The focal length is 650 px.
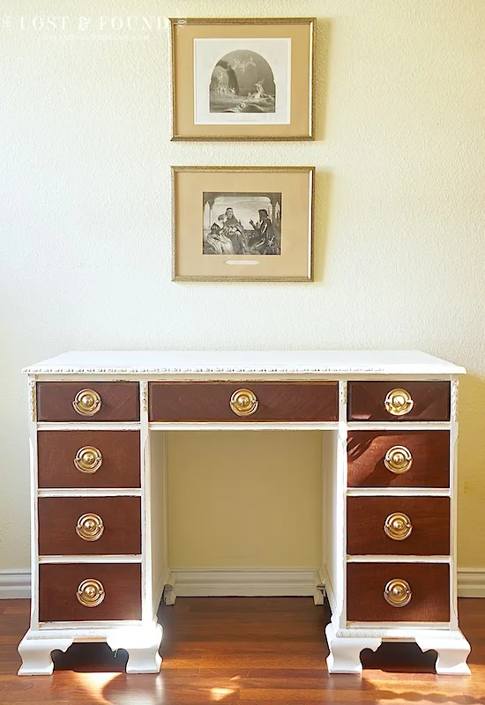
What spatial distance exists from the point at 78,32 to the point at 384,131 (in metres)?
1.26

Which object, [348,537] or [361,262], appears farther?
[361,262]

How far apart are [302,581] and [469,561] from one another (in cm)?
69

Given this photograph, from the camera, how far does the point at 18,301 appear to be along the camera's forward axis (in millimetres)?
2627

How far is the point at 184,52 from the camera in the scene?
254 centimetres

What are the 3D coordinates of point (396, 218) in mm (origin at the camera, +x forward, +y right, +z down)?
(2588, 616, -538)

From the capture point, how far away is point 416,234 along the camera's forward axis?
8.51ft

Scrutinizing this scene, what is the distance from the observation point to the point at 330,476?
240 cm

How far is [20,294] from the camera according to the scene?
262 cm

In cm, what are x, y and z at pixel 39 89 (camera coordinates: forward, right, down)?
(256, -80, -104)

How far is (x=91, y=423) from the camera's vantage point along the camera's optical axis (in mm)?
2092

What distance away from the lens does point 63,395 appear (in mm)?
2086

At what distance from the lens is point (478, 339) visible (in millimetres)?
2619

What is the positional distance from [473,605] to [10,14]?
2969 mm

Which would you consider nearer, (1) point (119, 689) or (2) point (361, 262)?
(1) point (119, 689)

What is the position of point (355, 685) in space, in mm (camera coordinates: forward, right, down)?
(2037, 357, 1049)

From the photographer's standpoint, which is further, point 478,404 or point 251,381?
point 478,404

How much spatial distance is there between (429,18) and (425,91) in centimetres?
28

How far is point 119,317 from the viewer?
2.63 m

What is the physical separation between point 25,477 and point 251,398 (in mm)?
1157

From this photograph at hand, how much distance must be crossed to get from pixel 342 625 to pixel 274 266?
1345mm
